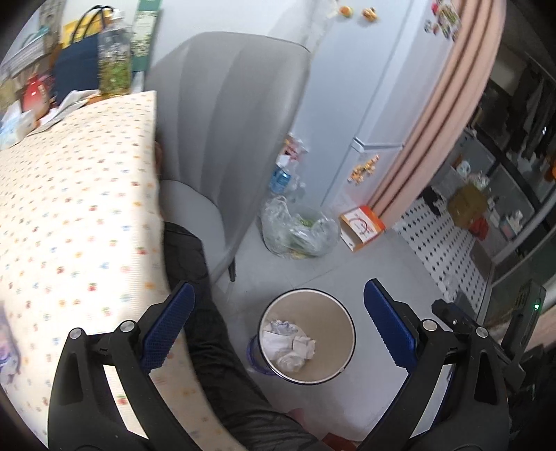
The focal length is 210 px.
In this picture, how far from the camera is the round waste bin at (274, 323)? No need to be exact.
25 inches
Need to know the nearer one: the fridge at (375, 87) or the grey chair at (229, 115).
the grey chair
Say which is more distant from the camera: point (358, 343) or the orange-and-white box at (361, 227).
the orange-and-white box at (361, 227)
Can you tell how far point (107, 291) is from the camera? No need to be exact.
5 inches
